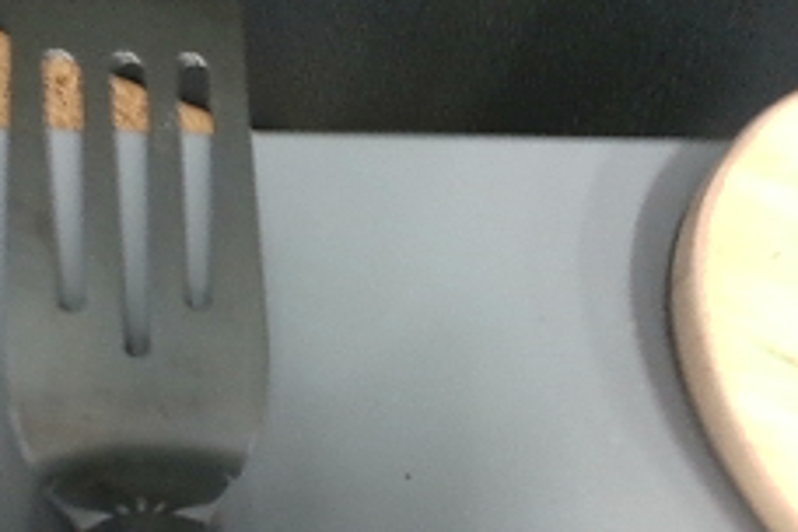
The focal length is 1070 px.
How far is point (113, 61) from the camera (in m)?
0.189
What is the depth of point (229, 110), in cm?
18.9
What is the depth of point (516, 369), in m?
0.187
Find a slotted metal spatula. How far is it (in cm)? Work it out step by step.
Location: (134, 432)
Endpoints: (8, 287), (260, 287)
Apparent size = 260 - 8 = 252 px
True size ~ 4.1 cm
Distance = focal length * true size / apparent size = 1070 * 4.1 / 252 = 17.4 cm
